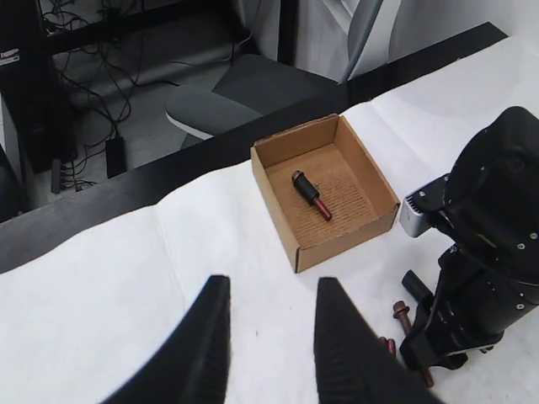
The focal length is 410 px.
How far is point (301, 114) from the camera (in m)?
0.66
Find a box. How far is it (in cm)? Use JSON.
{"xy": [370, 223], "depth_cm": 48.6}
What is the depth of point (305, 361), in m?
0.42
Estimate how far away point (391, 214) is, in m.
0.49
